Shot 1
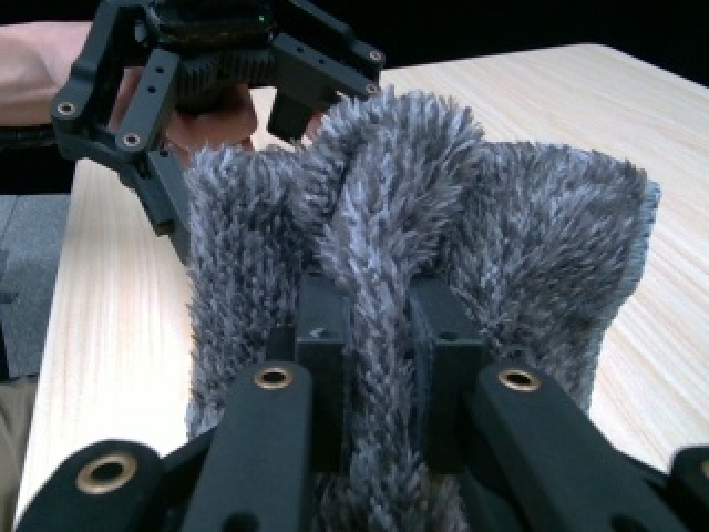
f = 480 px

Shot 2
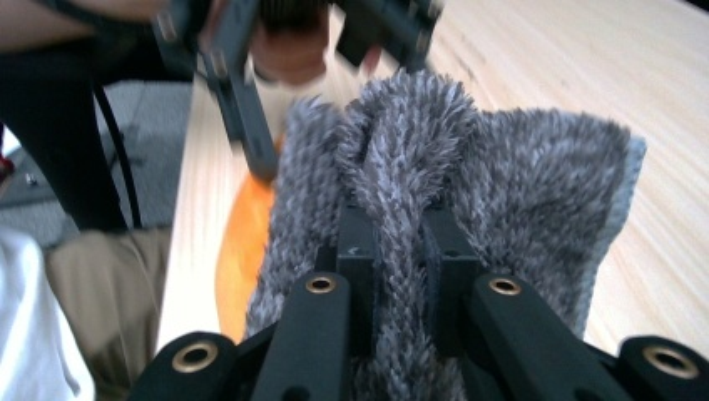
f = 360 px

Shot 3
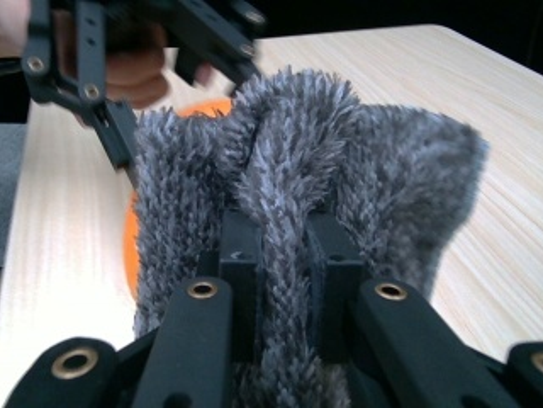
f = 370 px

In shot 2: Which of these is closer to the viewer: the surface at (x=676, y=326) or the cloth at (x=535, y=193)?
The nearer one is the cloth at (x=535, y=193).
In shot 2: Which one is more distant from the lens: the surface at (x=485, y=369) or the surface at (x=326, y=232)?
That's the surface at (x=326, y=232).
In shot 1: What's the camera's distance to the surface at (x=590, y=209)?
95 millimeters, roughly.
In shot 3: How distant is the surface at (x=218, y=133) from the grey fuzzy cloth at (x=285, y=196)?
Best guess: 23 millimeters.
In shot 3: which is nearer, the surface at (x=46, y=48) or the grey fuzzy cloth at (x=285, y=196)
The grey fuzzy cloth at (x=285, y=196), it seems.
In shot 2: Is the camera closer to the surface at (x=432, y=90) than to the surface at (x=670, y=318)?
yes
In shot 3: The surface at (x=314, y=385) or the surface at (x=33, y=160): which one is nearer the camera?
The surface at (x=314, y=385) is nearer the lens.
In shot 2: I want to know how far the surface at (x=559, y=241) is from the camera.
Around 90 millimeters.
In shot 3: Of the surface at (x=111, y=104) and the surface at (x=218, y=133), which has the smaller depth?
I'd say the surface at (x=218, y=133).
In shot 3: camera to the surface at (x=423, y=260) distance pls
I'd estimate 102 millimeters.
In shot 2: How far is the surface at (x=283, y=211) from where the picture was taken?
Looks like 87 millimeters.
